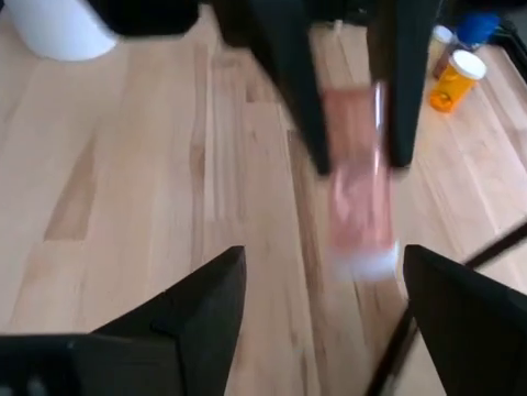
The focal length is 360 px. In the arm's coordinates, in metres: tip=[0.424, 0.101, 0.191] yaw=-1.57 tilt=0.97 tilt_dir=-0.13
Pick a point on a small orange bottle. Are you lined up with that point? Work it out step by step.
Small orange bottle: pixel (467, 69)
Where the gripper would land if lowered vertically: (262, 364)
Gap right in the picture: about 0.220 m
Gap up in the picture: about 0.320 m
Picture right, in the arm's axes = (cos(yaw), sin(yaw)) = (cos(-1.57), sin(-1.57)) = (0.001, -1.000)
Picture up, in the arm's axes = (-sin(yaw), cos(yaw)) = (1.000, 0.001)
Move = gap right * picture right + gap up * picture up = 0.220 * (0.001, -1.000) + 0.320 * (1.000, 0.001) = (0.320, -0.220) m
Target = tip + move = (0.424, 0.101) + (0.320, -0.220) = (0.744, -0.119) m
Distance to move = sqrt(0.320^2 + (-0.220)^2) = 0.388 m
Lined up (within 0.02 m)? 0.388 >= 0.02, so no
